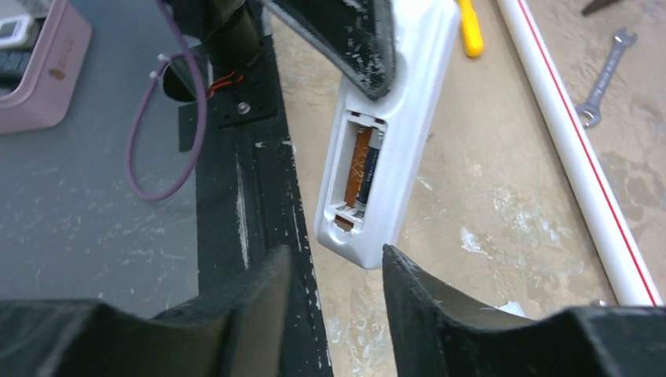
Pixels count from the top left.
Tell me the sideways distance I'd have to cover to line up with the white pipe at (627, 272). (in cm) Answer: 21.6cm right
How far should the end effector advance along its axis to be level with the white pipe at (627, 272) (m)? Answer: 0.045m
